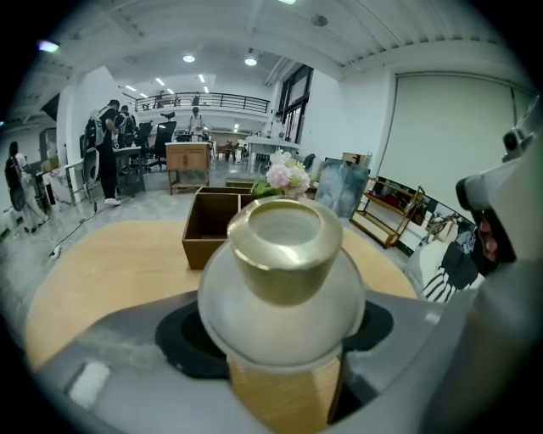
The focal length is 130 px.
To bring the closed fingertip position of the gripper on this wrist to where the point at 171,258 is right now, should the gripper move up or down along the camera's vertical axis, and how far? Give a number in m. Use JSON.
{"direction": "down", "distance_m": 0.028}

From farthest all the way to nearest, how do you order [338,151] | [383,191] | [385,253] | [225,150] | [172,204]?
[225,150] → [338,151] → [383,191] → [172,204] → [385,253]

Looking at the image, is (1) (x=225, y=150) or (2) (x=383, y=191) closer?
(2) (x=383, y=191)

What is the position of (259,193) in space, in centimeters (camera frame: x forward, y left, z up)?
(26.4, 3.1, 5.5)

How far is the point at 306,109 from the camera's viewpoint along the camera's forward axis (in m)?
2.71

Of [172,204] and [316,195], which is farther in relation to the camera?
[316,195]

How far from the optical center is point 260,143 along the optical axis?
7.851 ft

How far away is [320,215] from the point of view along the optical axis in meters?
0.07

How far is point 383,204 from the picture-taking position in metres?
1.18

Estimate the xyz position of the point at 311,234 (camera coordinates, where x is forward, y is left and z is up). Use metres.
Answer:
(0.071, -0.022, -0.008)

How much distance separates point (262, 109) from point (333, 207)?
20.435 ft

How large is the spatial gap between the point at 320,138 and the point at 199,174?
2.43m

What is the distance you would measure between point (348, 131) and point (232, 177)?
210.5 centimetres

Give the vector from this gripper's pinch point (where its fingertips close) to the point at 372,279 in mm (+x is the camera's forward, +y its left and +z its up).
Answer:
(139, -229, -91)

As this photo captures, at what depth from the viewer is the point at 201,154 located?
1.45m

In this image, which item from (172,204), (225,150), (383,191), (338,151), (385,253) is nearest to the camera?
(385,253)

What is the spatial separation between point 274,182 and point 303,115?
424.4 centimetres

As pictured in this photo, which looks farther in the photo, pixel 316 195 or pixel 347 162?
pixel 316 195

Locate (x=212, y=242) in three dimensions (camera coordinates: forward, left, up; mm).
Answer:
(197, 100, -38)

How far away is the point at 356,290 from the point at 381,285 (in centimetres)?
27.6

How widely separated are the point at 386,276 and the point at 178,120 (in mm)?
7784

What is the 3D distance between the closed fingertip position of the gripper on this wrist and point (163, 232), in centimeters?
35.3

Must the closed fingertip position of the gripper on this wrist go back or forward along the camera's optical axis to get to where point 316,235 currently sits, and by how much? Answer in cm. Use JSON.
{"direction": "back", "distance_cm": 3.9}

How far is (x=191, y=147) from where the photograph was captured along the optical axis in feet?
4.47

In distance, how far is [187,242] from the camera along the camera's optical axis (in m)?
0.18

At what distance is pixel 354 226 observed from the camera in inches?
61.27

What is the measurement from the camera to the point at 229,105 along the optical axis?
4.55 meters
